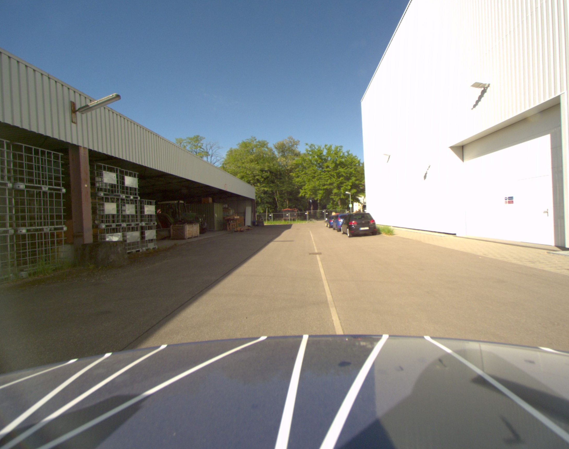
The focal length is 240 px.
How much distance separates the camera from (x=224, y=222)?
2658 centimetres

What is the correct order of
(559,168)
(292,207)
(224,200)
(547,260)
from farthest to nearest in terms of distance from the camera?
(292,207) → (224,200) → (559,168) → (547,260)

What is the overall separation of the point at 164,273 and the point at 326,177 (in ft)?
137

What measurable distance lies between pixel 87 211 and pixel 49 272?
2.14 metres

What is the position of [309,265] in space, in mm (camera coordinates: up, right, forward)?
(-1384, 907, 7971)

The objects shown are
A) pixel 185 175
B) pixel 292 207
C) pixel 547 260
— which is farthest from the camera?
pixel 292 207

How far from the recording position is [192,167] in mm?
15642

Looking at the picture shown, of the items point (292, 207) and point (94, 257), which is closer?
point (94, 257)

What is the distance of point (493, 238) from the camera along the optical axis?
911cm

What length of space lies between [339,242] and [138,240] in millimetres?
9636

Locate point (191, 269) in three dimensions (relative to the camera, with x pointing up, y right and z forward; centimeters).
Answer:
(-142, -288, 789)

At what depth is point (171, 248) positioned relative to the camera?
1291 centimetres

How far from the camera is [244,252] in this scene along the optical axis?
430 inches

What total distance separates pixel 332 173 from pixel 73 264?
38.2m

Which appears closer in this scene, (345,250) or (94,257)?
(94,257)

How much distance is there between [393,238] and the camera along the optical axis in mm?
12510

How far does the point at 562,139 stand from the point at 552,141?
108cm

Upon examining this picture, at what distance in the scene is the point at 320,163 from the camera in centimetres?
4610

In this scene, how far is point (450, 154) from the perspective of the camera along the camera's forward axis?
10582 millimetres

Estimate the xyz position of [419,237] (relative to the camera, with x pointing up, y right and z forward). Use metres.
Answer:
(-0.71, 7.31, 12.04)

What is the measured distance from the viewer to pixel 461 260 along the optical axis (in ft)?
21.9

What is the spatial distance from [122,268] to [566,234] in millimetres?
13224
